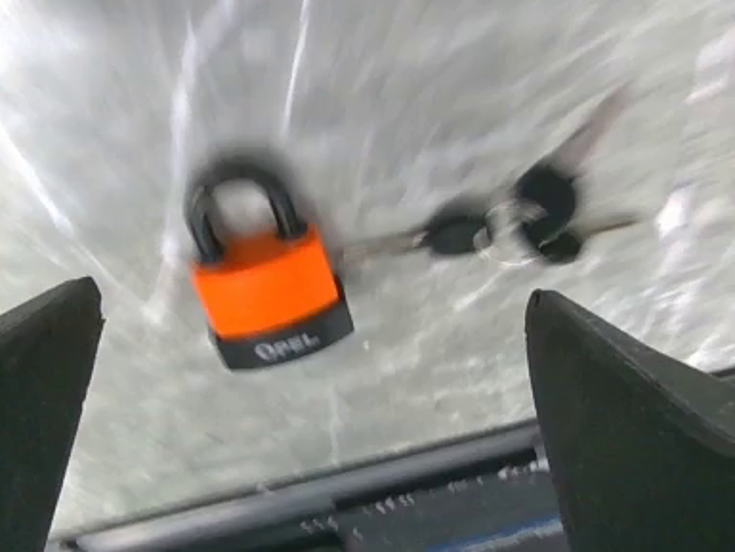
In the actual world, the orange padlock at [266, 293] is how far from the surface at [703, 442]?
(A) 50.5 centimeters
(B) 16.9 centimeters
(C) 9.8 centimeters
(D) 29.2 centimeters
(B) 16.9 centimeters
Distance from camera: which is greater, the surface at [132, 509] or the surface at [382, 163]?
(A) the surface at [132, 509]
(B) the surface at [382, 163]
(A) the surface at [132, 509]
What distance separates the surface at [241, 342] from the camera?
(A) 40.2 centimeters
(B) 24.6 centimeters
(B) 24.6 centimeters
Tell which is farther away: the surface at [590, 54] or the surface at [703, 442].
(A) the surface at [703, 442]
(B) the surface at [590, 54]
(B) the surface at [590, 54]
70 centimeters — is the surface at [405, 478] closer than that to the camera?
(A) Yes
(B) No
(A) Yes
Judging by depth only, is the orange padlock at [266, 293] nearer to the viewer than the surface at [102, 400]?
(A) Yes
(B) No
(A) Yes
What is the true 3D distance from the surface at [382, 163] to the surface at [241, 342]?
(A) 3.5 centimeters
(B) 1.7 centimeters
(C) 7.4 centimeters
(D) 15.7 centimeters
(C) 7.4 centimeters
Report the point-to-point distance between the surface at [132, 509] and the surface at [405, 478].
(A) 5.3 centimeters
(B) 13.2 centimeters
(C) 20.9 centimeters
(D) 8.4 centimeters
(B) 13.2 centimeters
